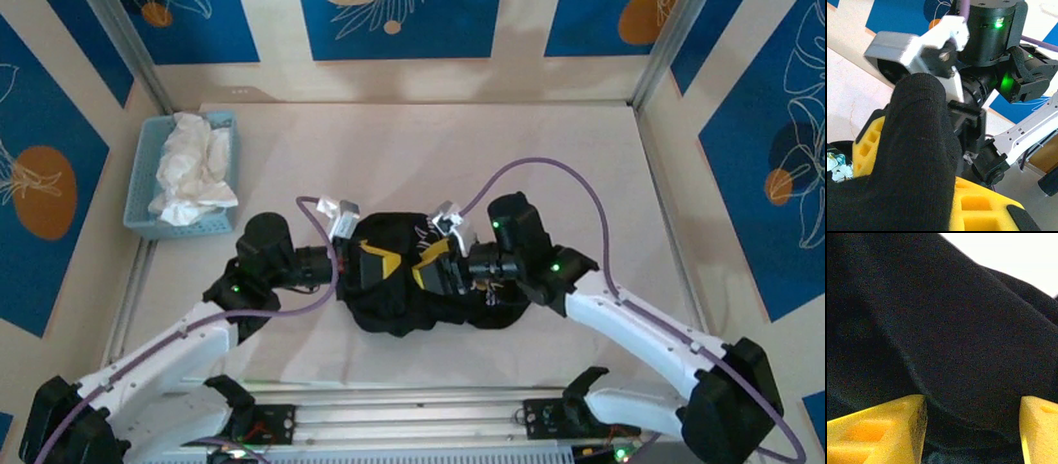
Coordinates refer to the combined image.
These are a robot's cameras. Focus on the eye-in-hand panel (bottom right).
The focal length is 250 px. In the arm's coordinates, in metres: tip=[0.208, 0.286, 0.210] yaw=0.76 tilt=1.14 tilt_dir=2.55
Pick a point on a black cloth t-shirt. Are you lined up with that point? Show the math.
Black cloth t-shirt: at (959, 311)
Going straight down, the gripper lands at: (973, 407)
Offset right in the image ≈ 0.006 m (as if seen from straight overhead; perspective puts the point's pixel left of the landing spot)
Offset up in the image ≈ 0.026 m
Image right, in the arm's axes = (cos(yaw), sin(yaw)) = (cos(0.76), sin(0.76)) = (0.725, 0.689)
Image up, in the arm's axes = (-sin(yaw), cos(yaw)) = (-0.689, 0.725)
Move = offset right × image right + offset up × image up = 0.006 × (0.725, 0.689) + 0.026 × (-0.689, 0.725) = (-0.014, 0.023) m
Target = tip + move = (0.208, 0.286) + (-0.014, 0.023) = (0.194, 0.309) m
Distance to move = √((-0.014)² + 0.023²) = 0.027 m
Lined up (within 0.02 m)? 0.027 ≥ 0.02, so no
